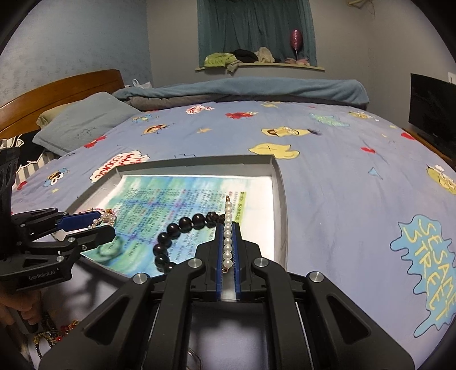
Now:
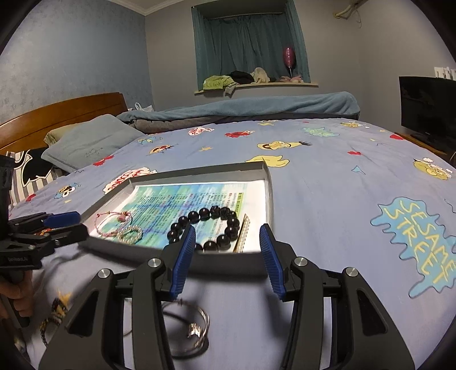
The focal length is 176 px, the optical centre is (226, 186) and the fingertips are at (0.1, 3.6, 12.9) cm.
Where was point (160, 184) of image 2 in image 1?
[150, 174]
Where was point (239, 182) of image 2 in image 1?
[241, 177]
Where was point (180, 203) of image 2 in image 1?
[171, 201]
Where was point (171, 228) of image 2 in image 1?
[158, 238]
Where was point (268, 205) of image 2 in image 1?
[278, 214]
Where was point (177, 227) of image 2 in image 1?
[165, 238]
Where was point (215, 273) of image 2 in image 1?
[215, 308]
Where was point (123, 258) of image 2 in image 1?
[104, 275]
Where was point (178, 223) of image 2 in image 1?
[166, 233]
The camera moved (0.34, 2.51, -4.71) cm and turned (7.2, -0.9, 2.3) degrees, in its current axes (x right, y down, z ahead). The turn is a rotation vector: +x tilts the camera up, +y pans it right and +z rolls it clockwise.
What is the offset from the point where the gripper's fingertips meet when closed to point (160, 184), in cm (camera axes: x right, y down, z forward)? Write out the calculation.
Same point in image 1: (150, 174)
Lens distortion: small
Without the rotation = (150, 174) rotated by (-7.2, 0.9, -2.3) degrees = (153, 199)
Shift in y = 199 - 184 = 15 px
Pixels from centre = 199 - 186 = 13 px
Depth = (focal length * move down - pixels from centre * move ahead) / shift = (176 * 2.51 - 13 * (-4.71)) / 15 = (441.76 - (-61.23)) / 15 = 502.99 / 15 = 33.5 cm
Right of the camera ~ -13.1 cm
Down from the camera ~ -0.6 cm
Offset = (right, down, depth) - fingertips = (-13.1, -0.6, 33.5) - (0.1, 3.6, 12.9) = (-13.2, -4.2, 20.6) cm
Is that point where the fingertips would close? no
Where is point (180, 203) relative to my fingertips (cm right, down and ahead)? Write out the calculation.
Same point in image 1: (171, 201)
Lens distortion: small
Without the rotation = (171, 201) rotated by (-7.2, 0.9, -2.3) degrees = (174, 226)
Shift in y = 226 - 203 = 23 px
Pixels from centre = 226 - 186 = 40 px
Depth = (focal length * move down - pixels from centre * move ahead) / shift = (176 * 2.51 - 40 * (-4.71)) / 23 = (441.76 - (-188.4)) / 23 = 630.16 / 23 = 27.4 cm
Right of the camera = (x - centre x) * depth / focal length = (180 - 226) * 27.4 / 176 = -7.2 cm
Down from the camera = (y - centre y) * depth / focal length = (203 - 186) * 27.4 / 176 = 2.6 cm
Offset = (right, down, depth) - fingertips = (-7.2, 2.6, 27.4) - (0.1, 3.6, 12.9) = (-7.3, -1.0, 14.5) cm
Is that point where the fingertips would close? no
